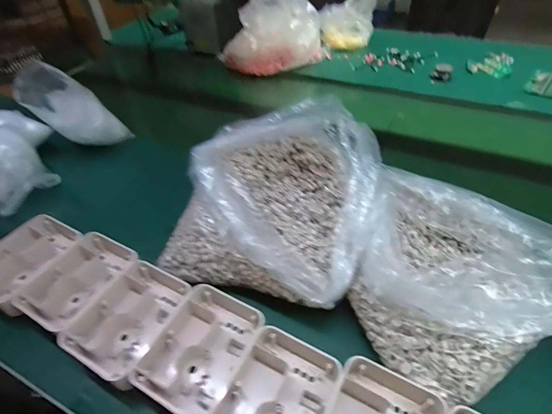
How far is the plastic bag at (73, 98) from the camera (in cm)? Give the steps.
Opposite edges: (21, 70), (122, 141)
True size ≈ 23.4 cm
Size in pixels = sqrt((122 - 21)^2 + (141 - 70)^2) = 123 px
Focal length ≈ 330 px
Depth = focal length * true size / size in pixels = 330 * 23.4 / 123 = 62.8 cm
